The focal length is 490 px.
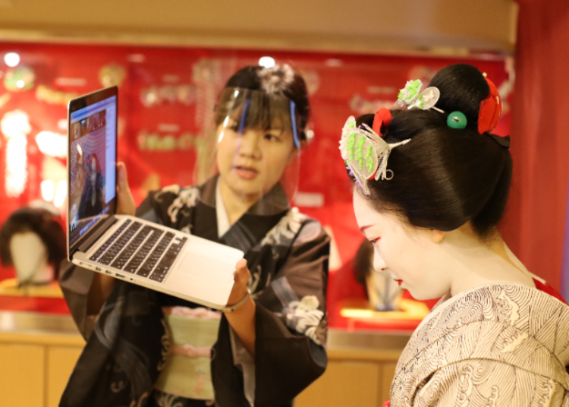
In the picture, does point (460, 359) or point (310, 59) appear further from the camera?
point (310, 59)

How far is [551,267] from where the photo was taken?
5.30ft

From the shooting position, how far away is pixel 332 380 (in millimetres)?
1993

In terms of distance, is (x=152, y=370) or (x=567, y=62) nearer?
(x=152, y=370)

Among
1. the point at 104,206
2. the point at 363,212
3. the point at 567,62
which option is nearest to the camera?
the point at 363,212

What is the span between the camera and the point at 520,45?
192 centimetres

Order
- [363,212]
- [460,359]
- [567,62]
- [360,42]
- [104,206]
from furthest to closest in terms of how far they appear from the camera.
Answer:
1. [360,42]
2. [567,62]
3. [104,206]
4. [363,212]
5. [460,359]

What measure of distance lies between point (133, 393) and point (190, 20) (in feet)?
4.58

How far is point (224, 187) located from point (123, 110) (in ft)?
3.14

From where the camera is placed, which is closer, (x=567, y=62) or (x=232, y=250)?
(x=232, y=250)

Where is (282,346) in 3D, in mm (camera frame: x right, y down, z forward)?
(-4, 336, 1154)

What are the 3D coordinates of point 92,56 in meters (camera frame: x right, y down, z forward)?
(-0.79, -0.61, 2.03)

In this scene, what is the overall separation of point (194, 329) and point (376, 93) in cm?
126

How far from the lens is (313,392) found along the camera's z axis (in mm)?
2010

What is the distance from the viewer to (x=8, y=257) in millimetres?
2078

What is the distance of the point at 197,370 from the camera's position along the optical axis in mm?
1301

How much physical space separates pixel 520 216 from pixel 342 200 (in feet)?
2.23

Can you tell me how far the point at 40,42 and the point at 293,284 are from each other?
5.09ft

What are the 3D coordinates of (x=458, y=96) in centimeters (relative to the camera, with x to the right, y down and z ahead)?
(28, -17, 79)

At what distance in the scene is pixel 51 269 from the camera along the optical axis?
6.86 feet

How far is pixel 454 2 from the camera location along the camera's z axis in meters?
1.93

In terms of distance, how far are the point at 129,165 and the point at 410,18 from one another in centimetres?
130

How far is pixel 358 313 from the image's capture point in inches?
81.8
